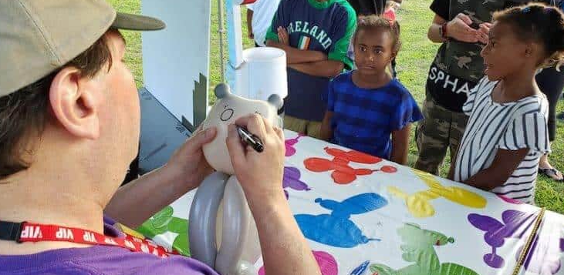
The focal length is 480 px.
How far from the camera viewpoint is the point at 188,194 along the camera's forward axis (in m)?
1.27

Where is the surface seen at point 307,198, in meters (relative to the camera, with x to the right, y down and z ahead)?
(0.07, 0.16, 1.27)

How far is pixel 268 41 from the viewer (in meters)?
2.22

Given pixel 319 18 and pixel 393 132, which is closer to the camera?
pixel 393 132

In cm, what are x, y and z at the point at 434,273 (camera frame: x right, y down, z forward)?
(32, 29, 101)

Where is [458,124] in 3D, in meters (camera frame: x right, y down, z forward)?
(0.69, -0.05, 1.86)

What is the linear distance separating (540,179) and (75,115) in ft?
9.02

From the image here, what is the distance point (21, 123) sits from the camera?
435 millimetres

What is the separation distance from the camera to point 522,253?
3.50ft

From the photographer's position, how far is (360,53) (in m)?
1.73

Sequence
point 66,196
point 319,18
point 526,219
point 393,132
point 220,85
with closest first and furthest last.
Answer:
1. point 66,196
2. point 220,85
3. point 526,219
4. point 393,132
5. point 319,18

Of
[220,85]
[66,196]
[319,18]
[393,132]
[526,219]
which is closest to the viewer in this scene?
[66,196]

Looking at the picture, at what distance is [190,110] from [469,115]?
117 cm

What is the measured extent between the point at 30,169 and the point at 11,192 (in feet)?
0.10

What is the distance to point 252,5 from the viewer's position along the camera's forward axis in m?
2.73

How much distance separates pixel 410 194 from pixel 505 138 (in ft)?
1.14

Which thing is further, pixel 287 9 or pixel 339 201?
pixel 287 9

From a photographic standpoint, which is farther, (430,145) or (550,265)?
(430,145)

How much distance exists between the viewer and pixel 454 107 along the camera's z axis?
1.85 metres

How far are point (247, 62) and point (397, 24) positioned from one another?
0.65 meters

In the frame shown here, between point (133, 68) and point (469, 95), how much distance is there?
3.24 m

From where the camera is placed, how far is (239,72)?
1.62 metres

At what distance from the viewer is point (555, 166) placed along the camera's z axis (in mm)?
2817
